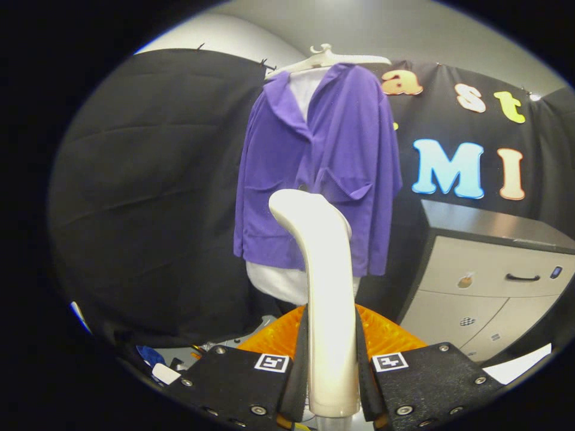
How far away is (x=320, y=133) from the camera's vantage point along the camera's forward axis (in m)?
0.379

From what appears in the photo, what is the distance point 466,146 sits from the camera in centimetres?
57.3

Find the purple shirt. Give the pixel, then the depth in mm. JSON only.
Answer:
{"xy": [325, 155], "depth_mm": 365}

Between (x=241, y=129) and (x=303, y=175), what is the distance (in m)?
0.824

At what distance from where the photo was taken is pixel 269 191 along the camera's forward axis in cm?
47.4

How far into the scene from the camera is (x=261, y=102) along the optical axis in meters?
0.443

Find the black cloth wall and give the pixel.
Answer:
(145, 180)

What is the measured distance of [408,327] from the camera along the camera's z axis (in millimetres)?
353

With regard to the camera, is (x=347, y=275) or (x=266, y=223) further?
(x=266, y=223)

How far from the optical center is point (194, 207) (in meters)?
0.884

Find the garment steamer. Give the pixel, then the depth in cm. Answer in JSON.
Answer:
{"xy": [325, 287], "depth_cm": 11.1}

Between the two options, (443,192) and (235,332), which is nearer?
(443,192)

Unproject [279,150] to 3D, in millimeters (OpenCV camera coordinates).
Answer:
(-25, -174, 439)

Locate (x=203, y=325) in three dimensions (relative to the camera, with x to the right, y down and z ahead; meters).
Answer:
(-0.555, 0.730, 0.934)

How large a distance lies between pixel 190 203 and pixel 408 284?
0.930 m

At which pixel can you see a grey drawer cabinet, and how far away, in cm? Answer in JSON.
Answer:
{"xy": [492, 281], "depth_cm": 21.0}

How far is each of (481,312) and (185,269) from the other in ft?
3.825

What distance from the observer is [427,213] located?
36.6 centimetres

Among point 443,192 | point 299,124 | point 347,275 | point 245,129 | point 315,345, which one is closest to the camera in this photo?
point 315,345

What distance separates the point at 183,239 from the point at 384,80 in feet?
4.627

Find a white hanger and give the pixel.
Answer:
(330, 58)

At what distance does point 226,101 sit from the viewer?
872mm

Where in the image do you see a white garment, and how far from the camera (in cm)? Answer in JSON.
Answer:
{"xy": [277, 284], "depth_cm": 50.9}
